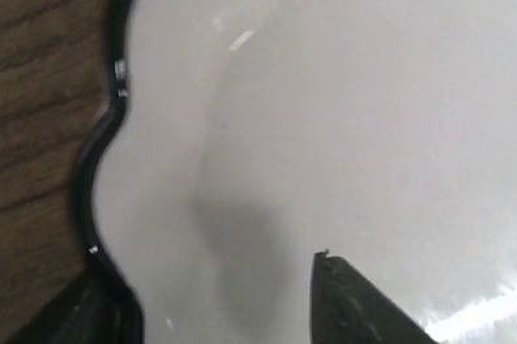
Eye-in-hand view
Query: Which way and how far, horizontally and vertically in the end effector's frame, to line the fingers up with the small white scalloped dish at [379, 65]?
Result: 3.9 centimeters to the right; 2.8 centimeters up
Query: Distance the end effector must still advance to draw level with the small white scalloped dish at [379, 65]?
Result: 4.5 centimeters
